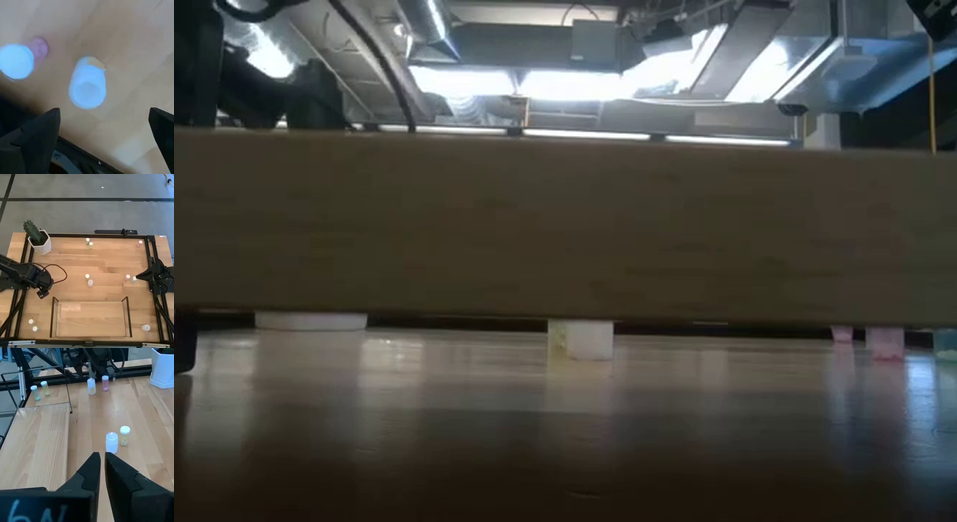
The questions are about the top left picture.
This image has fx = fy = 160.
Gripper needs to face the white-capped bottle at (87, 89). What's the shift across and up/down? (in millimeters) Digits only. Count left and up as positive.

[+12, +11]

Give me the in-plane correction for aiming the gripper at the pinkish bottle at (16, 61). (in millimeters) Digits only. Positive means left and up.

[+66, +34]

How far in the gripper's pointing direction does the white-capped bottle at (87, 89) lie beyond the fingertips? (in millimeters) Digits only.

24

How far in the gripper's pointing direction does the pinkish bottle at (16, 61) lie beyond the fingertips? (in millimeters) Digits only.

24

